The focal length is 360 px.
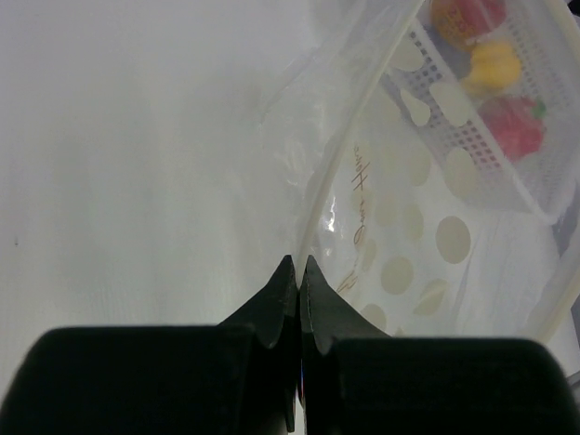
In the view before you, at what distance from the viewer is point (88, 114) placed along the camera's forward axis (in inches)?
12.01

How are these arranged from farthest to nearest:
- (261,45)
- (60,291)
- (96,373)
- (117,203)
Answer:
(261,45) > (117,203) > (60,291) > (96,373)

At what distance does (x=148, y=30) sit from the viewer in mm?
342

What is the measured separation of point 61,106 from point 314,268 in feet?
0.914

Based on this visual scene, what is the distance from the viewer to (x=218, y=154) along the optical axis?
35.3 cm

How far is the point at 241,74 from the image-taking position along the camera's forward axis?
1.248 feet

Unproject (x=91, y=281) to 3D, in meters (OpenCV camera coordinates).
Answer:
(-0.155, 0.050, 0.285)

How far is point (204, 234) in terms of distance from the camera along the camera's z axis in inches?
13.10

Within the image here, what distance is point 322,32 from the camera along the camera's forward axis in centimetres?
44.5

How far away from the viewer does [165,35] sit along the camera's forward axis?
35.0cm

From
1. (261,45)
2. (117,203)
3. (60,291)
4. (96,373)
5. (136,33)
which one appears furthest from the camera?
(261,45)

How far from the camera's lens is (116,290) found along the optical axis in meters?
0.292

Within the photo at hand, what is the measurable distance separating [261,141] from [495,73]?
607 mm

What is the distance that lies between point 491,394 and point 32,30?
38.8 centimetres

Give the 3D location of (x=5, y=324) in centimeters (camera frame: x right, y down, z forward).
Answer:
(-20.0, 7.5, 25.6)

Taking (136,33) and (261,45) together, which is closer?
(136,33)

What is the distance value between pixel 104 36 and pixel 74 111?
77 millimetres

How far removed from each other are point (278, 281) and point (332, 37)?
42.1 cm

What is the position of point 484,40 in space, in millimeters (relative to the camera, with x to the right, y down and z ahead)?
(396, -360, 724)

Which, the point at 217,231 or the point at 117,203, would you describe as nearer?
the point at 117,203

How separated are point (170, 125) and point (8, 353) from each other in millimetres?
215

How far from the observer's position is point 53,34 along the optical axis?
30.4 centimetres
